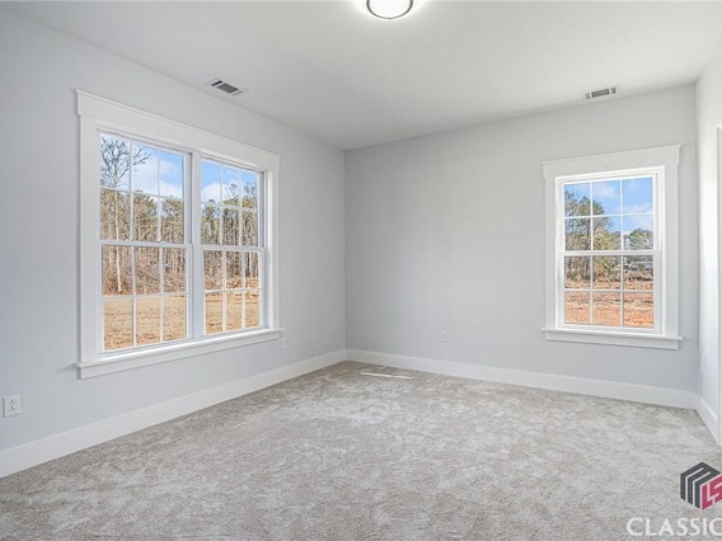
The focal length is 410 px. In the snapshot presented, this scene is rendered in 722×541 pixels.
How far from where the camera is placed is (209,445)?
9.48 feet

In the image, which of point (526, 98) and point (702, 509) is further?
point (526, 98)

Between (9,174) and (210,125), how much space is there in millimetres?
1605

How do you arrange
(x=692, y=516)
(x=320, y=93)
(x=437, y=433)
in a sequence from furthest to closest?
1. (x=320, y=93)
2. (x=437, y=433)
3. (x=692, y=516)

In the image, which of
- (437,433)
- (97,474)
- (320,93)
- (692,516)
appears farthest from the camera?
(320,93)

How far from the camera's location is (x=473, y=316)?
4.52m

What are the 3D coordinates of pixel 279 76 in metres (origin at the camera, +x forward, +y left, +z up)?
(3.41, 0.67, 1.60)

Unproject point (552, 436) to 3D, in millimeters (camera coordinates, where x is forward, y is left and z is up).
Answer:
(2902, -1385, -1198)

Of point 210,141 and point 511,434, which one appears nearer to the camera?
point 511,434

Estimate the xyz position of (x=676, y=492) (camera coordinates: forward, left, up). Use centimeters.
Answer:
(215, -171, -120)

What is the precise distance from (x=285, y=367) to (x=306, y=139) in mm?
2662

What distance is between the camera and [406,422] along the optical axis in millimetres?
3250

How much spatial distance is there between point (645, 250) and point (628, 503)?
249 cm

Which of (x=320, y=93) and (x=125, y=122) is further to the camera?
(x=320, y=93)

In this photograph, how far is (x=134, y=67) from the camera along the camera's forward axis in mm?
3206

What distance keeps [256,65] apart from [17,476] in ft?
10.3

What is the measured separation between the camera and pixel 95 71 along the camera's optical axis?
2.99 meters

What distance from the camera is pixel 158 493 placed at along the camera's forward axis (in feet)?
7.47

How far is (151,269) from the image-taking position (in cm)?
345

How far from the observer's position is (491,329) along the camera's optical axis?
14.5 ft

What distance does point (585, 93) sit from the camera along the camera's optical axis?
11.8 feet

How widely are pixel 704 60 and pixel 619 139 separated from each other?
83cm

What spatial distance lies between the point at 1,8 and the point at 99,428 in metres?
2.74
